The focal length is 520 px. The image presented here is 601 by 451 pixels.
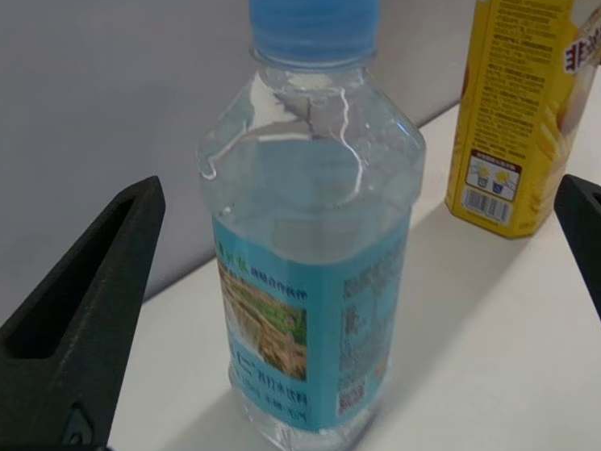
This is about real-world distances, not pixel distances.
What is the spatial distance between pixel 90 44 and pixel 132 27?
0.019m

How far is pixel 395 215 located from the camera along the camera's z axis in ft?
0.497

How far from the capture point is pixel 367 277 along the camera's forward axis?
160 mm

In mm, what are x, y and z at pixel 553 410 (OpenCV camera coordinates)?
(113, 83, 227)

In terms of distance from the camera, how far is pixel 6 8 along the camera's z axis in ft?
0.590

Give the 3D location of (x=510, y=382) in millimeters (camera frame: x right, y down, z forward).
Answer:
(98, 74, 240)

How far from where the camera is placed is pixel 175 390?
0.803 ft

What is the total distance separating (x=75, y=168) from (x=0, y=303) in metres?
0.066

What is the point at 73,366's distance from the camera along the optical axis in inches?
2.97

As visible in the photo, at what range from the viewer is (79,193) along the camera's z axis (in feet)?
0.765

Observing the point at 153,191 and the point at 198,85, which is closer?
the point at 153,191

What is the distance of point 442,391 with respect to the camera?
23.8 cm

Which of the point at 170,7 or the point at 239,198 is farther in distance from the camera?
the point at 170,7

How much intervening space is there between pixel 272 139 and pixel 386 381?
15.3cm

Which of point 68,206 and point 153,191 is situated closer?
point 153,191

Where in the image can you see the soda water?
(311, 242)

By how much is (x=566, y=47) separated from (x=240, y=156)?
0.180 metres

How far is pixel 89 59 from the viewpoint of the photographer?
0.686 feet
